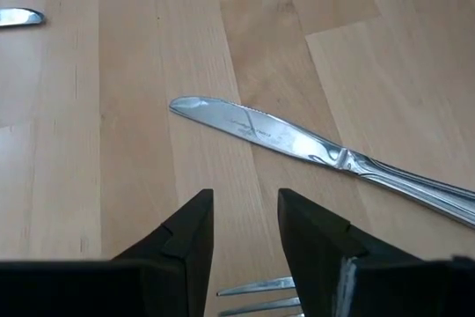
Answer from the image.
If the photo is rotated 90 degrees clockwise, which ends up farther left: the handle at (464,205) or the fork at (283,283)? the fork
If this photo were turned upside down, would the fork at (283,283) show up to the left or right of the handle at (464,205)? right
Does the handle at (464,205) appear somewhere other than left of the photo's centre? yes
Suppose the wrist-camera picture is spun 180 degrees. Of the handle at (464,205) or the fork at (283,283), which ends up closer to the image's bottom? the handle
